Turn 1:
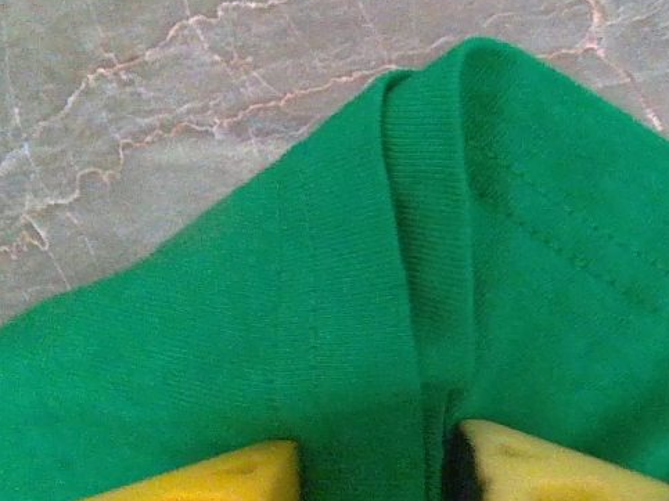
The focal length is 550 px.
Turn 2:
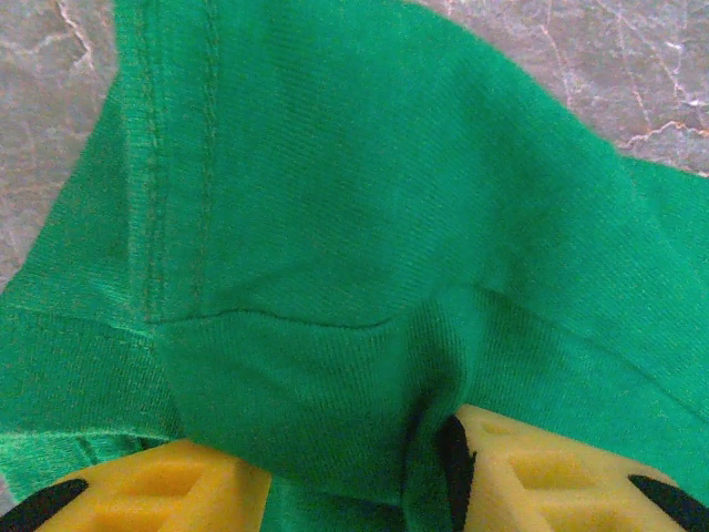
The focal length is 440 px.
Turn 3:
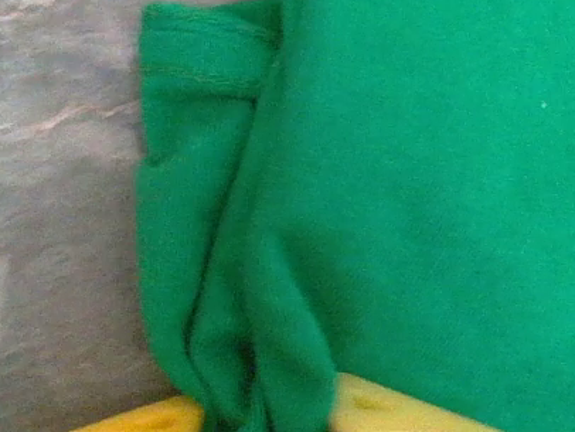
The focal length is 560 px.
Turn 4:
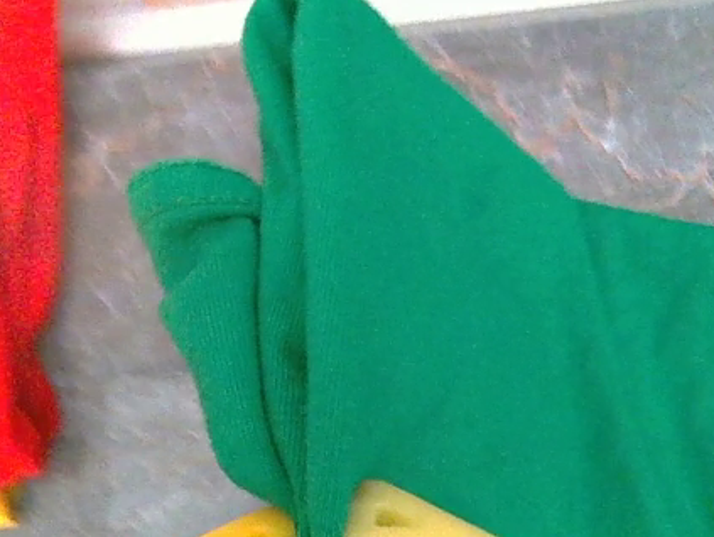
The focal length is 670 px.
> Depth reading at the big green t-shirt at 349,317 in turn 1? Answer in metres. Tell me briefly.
0.084 metres, roughly.
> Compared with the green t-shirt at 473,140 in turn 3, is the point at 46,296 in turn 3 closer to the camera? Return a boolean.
true
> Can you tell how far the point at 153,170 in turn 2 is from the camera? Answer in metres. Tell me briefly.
Maybe 0.074 metres.
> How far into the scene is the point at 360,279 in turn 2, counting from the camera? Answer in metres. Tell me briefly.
Maybe 0.084 metres.
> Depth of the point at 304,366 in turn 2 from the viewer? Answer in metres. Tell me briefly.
The camera is 0.082 metres from the point at 304,366 in turn 2.
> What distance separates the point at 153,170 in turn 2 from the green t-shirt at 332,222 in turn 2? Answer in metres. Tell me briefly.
I get 0.032 metres.
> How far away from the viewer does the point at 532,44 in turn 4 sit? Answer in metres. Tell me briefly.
0.255 metres or so.
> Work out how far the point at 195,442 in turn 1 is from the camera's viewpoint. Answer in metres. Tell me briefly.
Approximately 0.091 metres.
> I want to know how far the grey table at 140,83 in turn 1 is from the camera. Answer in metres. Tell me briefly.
That's 0.096 metres.
